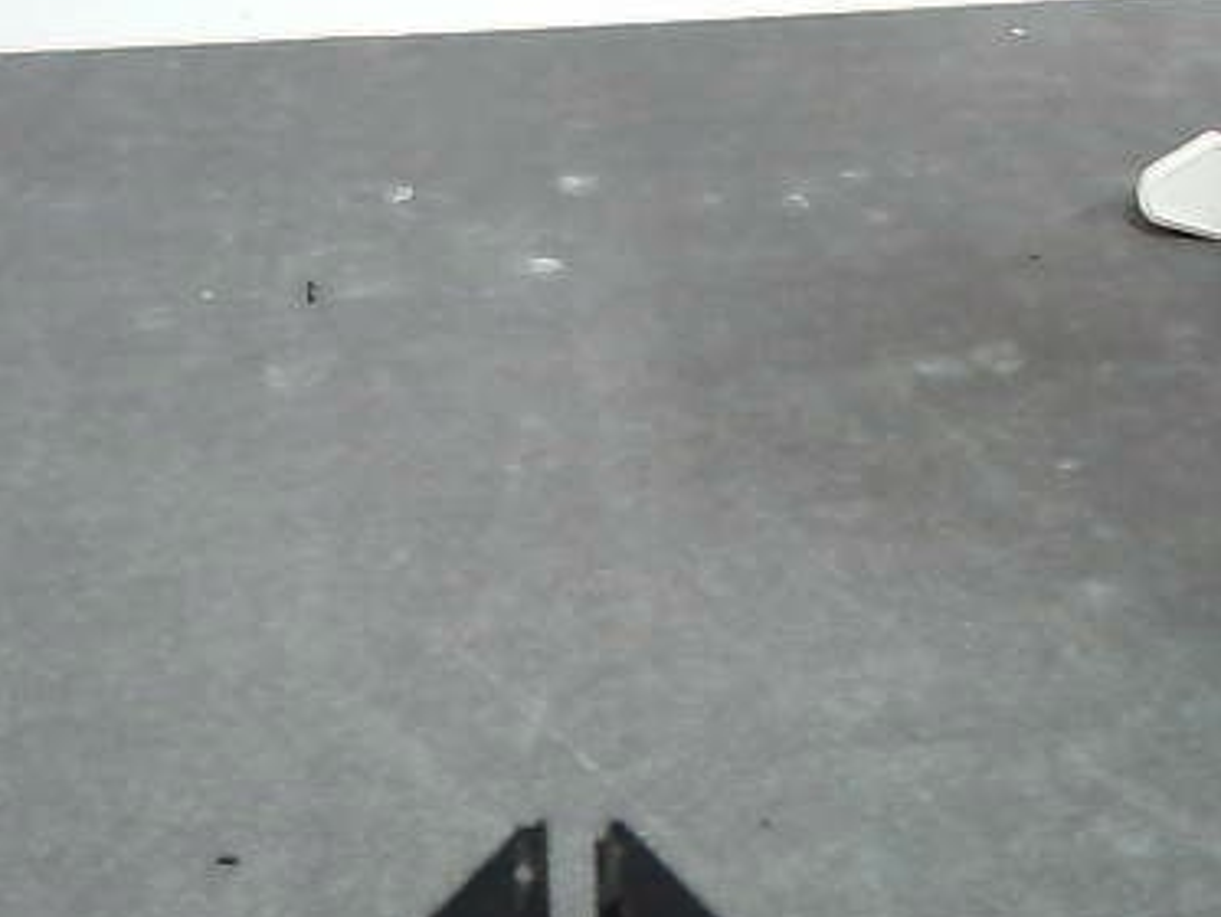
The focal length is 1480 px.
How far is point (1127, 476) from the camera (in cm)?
37.7
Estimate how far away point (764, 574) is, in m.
0.348
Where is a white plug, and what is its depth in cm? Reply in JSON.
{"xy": [1212, 185], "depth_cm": 49.0}
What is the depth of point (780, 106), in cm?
60.7
